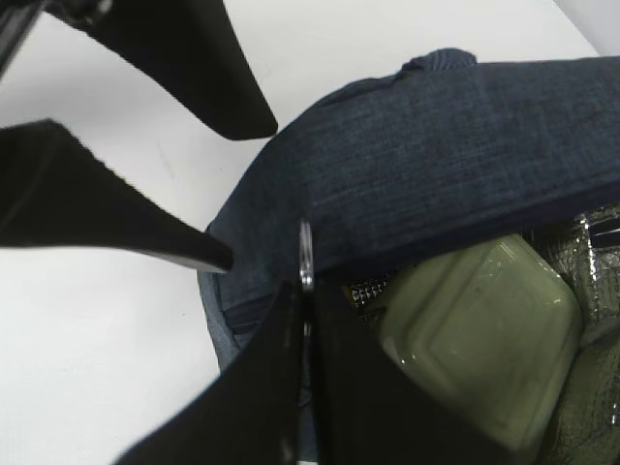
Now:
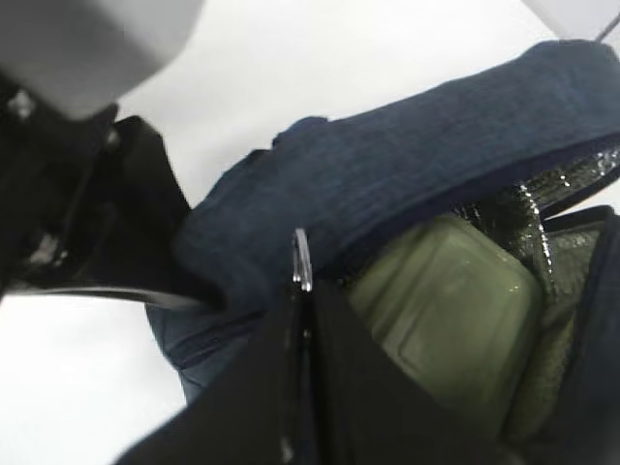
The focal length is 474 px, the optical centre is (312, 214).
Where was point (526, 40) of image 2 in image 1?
[588, 47]
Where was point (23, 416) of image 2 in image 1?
[65, 364]
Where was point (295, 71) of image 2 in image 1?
[357, 50]
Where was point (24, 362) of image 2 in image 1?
[71, 310]
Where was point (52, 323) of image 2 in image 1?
[102, 273]
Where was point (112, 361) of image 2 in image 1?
[160, 319]
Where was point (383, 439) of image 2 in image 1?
on the gripper
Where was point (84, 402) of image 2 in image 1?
[129, 357]
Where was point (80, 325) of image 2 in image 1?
[130, 280]
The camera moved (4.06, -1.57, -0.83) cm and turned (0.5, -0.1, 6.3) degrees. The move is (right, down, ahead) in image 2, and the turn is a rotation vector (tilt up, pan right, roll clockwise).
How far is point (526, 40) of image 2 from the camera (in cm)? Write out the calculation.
Same point in image 1: (588, 47)
Lens distortion: small
Without the rotation = (588, 47) rotated by (-0.5, 0.1, -6.3) degrees = (568, 22)
Shift in x = 568 - 526 = 42 px
Pixels from centre = 568 - 312 = 256 px
Depth = (focal length · move right - pixels from centre · move ahead) / shift = (474 · 4.06 - 256 · (-0.83)) / 42 = (1924.44 - (-212.48)) / 42 = 2136.92 / 42 = 50.9 cm
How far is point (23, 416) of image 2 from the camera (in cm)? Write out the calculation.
Same point in image 1: (65, 364)
Lens distortion: small
Without the rotation = (65, 364) rotated by (-0.5, 0.1, -6.3) degrees = (84, 395)
Shift in x = 84 - 23 = 61 px
Pixels from centre = 84 - 312 = -228 px
Depth = (focal length · move right - pixels from centre · move ahead) / shift = (474 · 4.06 - (-228) · (-0.83)) / 61 = (1924.44 - 189.24) / 61 = 1735.2 / 61 = 28.4 cm
